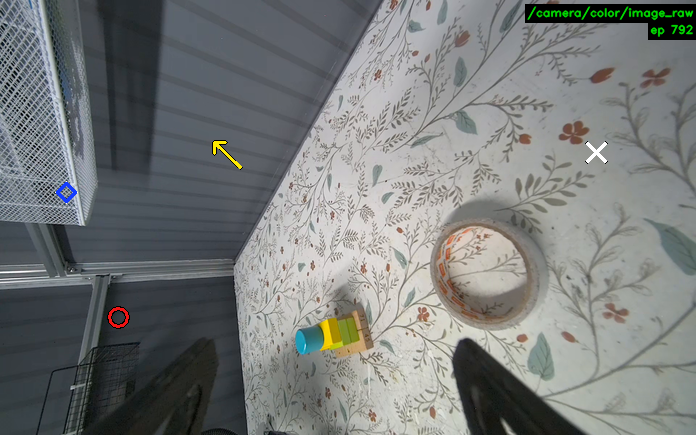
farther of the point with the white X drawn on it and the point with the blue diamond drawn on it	The point with the blue diamond drawn on it.
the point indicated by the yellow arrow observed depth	52.3 cm.
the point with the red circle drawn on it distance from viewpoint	71.6 cm.
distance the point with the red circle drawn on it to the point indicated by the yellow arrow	60.4 cm.
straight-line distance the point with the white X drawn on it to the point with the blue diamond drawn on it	61.6 cm.
